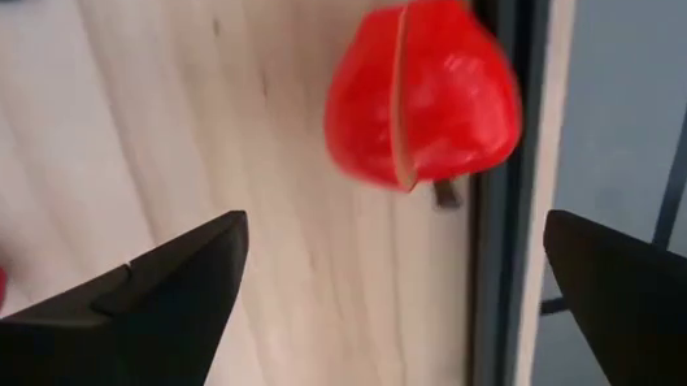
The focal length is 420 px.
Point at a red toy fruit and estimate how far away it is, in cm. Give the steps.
Location: (421, 94)
Edges: (324, 117), (510, 69)
Size in pixels = sqrt((510 - 324)**2 + (117 - 69)**2) = 192 px
True size ~ 5.6 cm
Depth = focal length * true size / size in pixels = 420 * 5.6 / 192 = 12.2 cm
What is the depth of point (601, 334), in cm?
8.7
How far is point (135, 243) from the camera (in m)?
0.163
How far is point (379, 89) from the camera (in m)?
0.116
